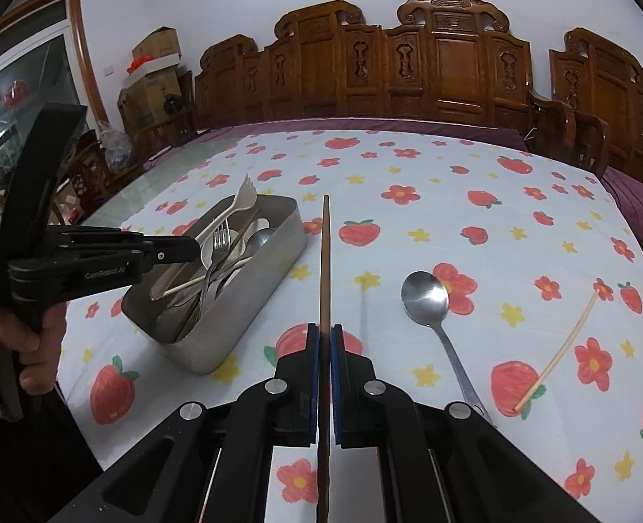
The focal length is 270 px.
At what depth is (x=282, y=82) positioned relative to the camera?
51.13 inches

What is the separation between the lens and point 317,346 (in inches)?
4.07

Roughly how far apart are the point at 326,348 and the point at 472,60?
1.322 m

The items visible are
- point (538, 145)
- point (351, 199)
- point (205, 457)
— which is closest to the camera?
point (205, 457)

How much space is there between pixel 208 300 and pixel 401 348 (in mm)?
192

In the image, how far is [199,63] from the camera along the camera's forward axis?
4.889 ft

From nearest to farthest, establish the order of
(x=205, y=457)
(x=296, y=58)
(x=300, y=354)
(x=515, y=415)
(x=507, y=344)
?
(x=205, y=457) < (x=300, y=354) < (x=515, y=415) < (x=507, y=344) < (x=296, y=58)

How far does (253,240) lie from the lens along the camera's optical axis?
0.308 metres

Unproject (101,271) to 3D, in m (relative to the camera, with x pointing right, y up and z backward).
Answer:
(-0.113, -0.005, -0.107)

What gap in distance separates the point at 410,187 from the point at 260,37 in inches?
62.25

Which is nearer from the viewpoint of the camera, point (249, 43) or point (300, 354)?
point (300, 354)

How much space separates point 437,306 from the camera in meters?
0.212

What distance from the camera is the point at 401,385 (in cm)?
18.3

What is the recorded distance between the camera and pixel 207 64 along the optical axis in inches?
56.66

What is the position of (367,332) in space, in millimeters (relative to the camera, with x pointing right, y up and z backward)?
(39, -60, -224)

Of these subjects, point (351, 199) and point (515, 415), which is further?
point (351, 199)

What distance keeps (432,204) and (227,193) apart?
36.0 cm

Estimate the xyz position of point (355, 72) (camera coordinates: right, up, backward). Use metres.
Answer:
(0.162, 0.929, -1.102)

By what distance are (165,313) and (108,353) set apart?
9.7 centimetres

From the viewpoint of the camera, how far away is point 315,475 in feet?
0.466

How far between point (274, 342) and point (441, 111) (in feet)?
3.983

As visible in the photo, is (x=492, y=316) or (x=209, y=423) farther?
(x=492, y=316)

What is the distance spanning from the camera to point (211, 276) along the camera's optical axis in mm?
277
